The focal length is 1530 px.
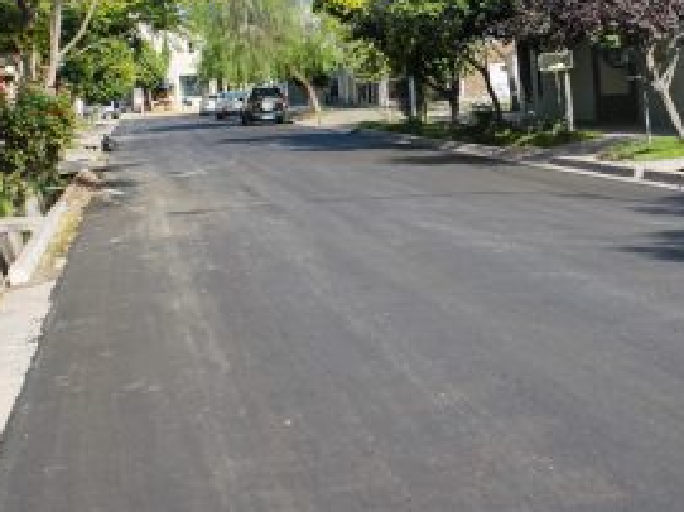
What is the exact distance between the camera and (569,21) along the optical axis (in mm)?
26580

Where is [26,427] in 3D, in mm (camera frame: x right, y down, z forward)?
(-1835, 1008, 9201)

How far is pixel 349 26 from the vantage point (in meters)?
45.2

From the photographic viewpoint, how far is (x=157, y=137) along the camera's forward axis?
5909cm

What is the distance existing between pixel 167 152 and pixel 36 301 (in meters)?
29.5

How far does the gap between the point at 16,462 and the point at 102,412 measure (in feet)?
3.48

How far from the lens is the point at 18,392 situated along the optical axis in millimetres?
10428

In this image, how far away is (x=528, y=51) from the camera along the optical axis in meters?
42.2

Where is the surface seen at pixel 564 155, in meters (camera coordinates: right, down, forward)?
(4.32, -1.97, 29.55)

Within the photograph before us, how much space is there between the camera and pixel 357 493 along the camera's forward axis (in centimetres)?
693

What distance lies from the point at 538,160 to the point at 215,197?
7.53 metres

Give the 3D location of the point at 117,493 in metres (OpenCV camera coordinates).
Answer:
(-1.06, 1.13, 7.43)

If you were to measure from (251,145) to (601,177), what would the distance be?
21.5m

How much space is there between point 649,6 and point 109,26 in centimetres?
1517

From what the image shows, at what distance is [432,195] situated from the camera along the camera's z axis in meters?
22.8

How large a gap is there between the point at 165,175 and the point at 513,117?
11246 mm

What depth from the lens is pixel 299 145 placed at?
42.8 meters

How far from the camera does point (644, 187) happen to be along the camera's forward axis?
72.9 feet
